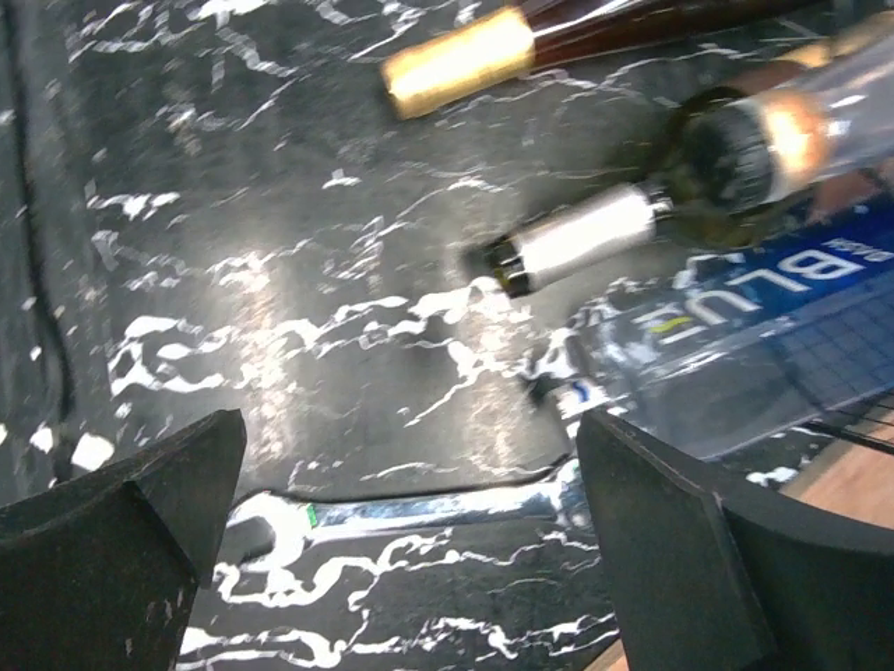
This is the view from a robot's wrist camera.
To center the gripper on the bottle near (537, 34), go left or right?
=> right
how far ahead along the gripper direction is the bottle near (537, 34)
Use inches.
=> 7.6
